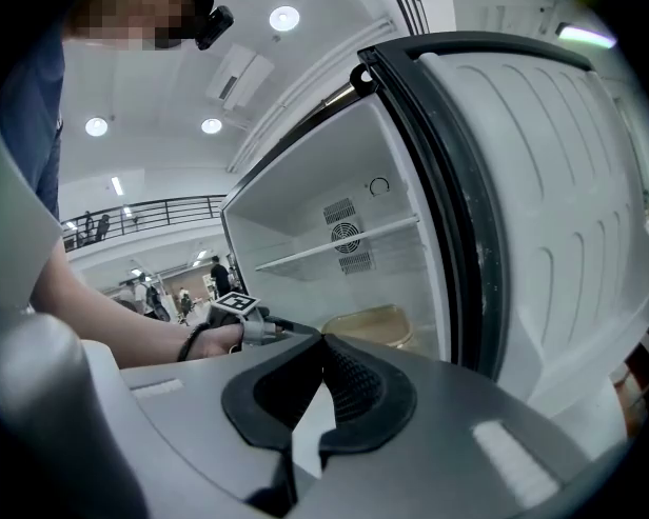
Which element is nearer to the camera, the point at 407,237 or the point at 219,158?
the point at 407,237

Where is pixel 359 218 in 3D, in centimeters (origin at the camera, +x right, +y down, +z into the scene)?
(8.8, -10.3, 38.8)

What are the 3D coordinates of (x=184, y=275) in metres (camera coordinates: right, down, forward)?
(-4.500, 0.505, 4.197)

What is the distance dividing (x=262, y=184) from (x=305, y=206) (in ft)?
0.630

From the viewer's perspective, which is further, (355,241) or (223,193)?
(223,193)

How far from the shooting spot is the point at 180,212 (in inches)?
126.78

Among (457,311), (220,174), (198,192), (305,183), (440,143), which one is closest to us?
(440,143)

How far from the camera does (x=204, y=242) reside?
430.9 centimetres

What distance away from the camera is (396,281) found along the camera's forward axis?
376 mm

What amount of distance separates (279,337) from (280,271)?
0.747 ft

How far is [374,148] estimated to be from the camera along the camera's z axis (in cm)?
24.0

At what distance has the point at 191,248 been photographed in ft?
13.539

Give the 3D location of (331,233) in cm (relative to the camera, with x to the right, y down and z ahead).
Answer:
(1.9, -7.3, 43.6)

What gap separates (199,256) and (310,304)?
5775 mm

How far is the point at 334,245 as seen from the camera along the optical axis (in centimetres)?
24.6

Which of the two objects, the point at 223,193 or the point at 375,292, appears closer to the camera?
the point at 375,292

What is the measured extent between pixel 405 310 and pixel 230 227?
1.561 feet

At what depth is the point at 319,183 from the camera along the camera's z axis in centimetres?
34.7

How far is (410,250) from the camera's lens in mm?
342

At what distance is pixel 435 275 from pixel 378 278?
248mm

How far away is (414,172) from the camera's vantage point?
13.8 centimetres

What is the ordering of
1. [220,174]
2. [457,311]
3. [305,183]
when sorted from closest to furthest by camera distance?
[457,311]
[305,183]
[220,174]

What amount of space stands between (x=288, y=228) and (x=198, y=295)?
18.818 ft
